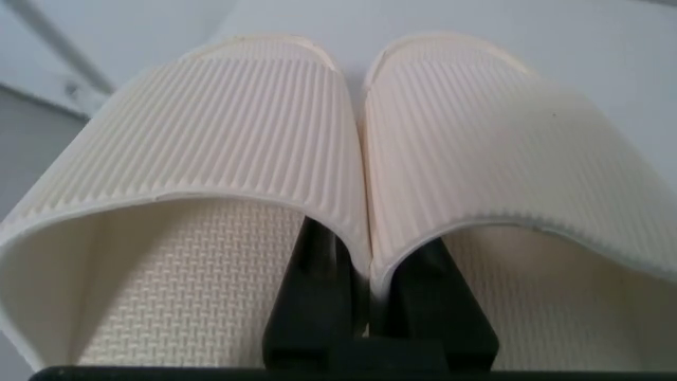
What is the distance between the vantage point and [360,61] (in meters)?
0.29

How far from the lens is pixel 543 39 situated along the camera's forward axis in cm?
29.4

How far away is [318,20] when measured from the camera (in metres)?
0.32

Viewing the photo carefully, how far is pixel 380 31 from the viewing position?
0.31 meters
